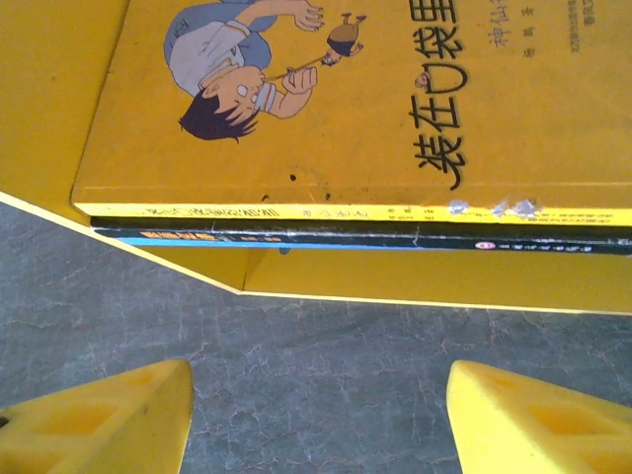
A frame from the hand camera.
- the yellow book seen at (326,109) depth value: 140 millimeters
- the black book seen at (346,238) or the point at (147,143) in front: The black book seen at (346,238)
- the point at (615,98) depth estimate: 110 millimeters
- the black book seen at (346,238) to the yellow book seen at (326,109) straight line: 48 millimeters
